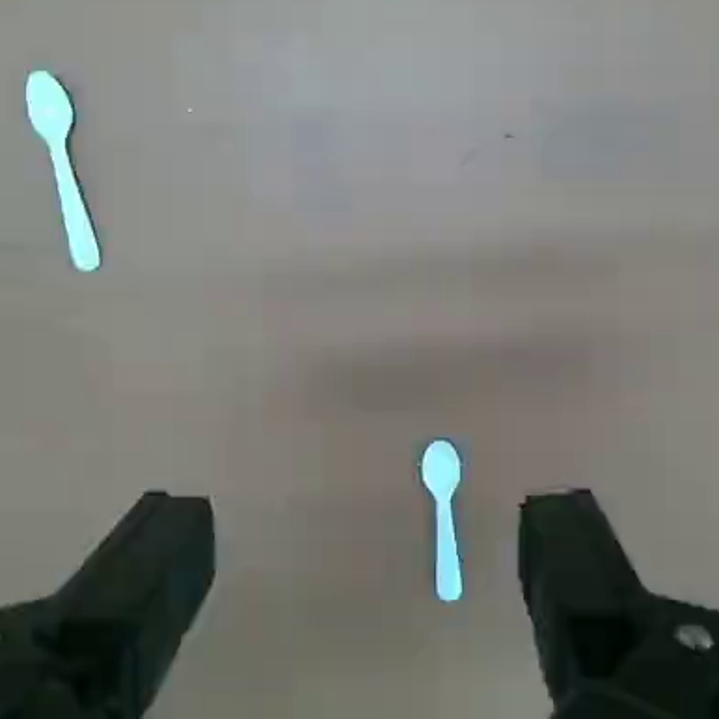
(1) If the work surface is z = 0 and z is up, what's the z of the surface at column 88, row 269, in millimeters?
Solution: 0 mm
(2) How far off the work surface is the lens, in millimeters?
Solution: 586 mm
